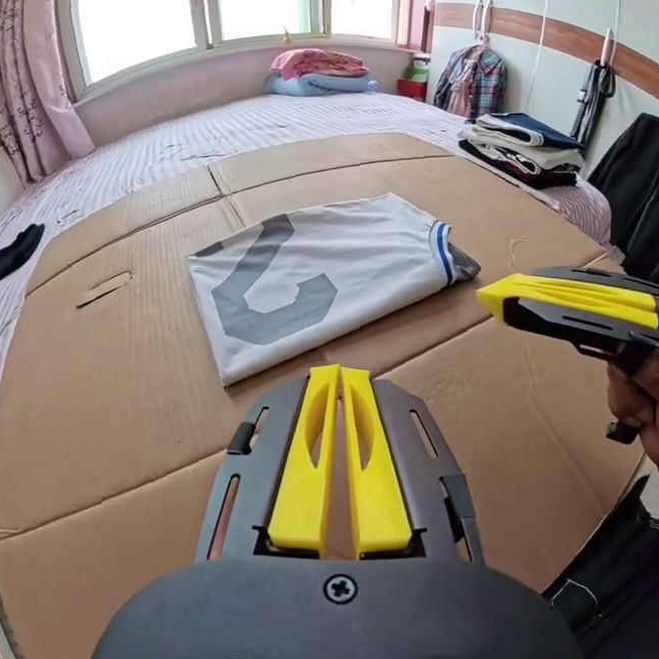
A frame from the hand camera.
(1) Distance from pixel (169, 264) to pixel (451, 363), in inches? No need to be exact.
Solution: Roughly 17 in
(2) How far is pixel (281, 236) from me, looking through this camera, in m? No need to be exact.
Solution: Roughly 0.37 m
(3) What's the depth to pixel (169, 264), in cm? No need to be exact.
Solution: Roughly 40 cm
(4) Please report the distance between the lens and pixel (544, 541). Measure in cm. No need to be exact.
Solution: Roughly 17 cm
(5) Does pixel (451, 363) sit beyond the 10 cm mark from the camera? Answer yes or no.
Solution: Yes
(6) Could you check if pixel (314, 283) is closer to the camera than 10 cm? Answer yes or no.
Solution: No
